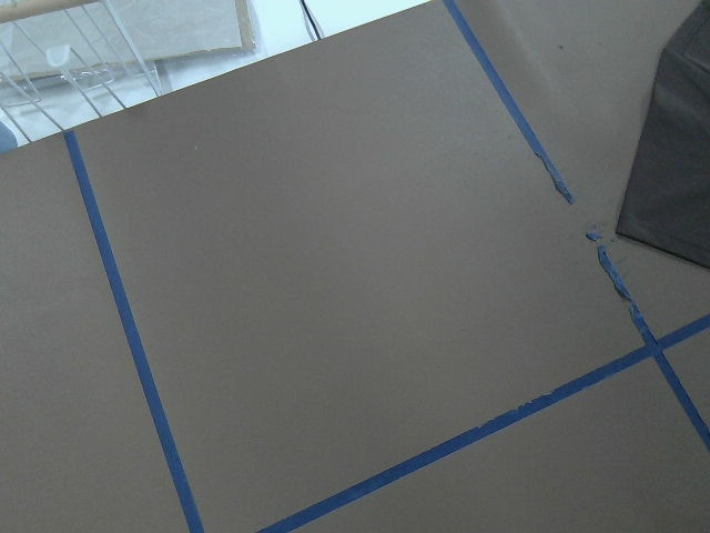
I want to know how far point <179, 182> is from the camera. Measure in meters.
approximately 0.476 meters

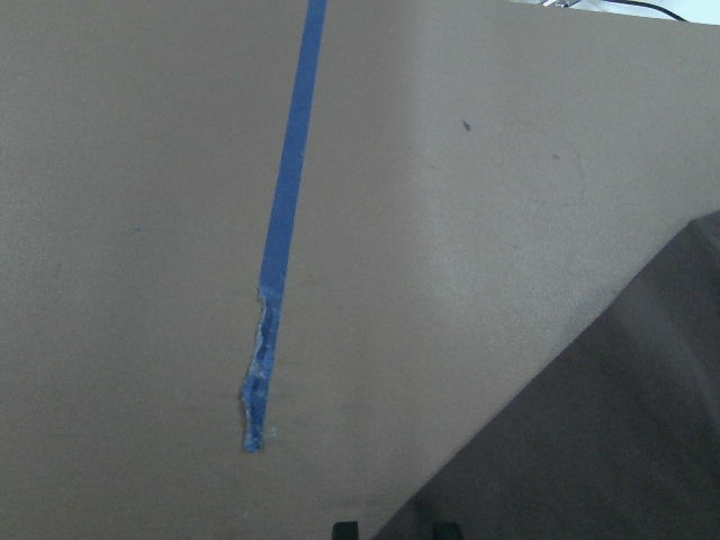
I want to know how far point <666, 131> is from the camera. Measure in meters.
approximately 0.261 meters

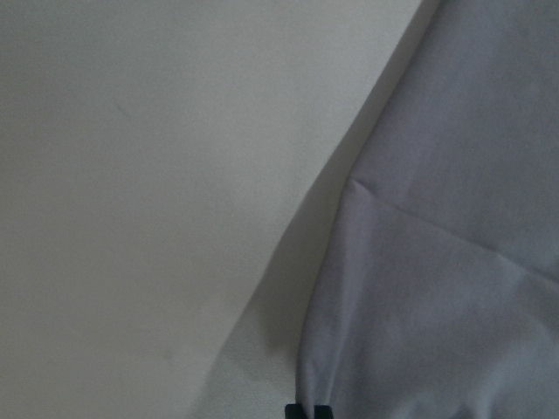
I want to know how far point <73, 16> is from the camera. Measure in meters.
approximately 0.180 meters

